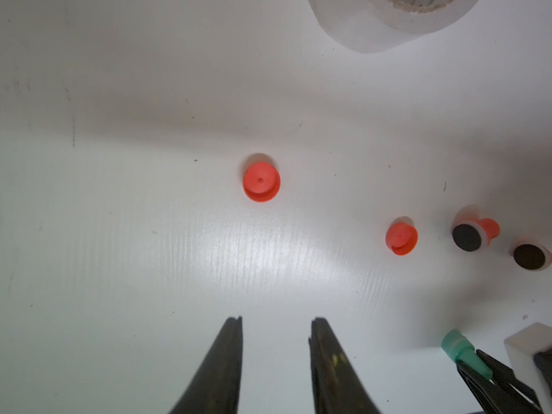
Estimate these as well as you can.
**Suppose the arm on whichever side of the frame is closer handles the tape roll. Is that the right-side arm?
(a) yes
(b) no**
a

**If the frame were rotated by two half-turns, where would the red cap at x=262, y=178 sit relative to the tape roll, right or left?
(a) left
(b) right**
a

